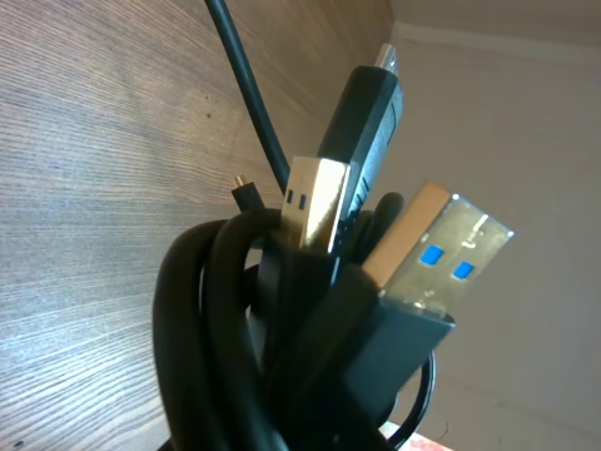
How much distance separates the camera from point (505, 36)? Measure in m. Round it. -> The depth is 0.75 m.
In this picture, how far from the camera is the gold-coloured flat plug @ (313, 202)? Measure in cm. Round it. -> Around 9 cm.
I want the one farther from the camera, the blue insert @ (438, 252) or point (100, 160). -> Point (100, 160) is the more distant one.
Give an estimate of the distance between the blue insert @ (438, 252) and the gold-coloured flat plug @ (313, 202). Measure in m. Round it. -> I get 0.03 m.
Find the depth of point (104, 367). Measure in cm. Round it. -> About 35 cm from the camera.
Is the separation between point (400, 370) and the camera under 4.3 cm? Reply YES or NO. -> NO
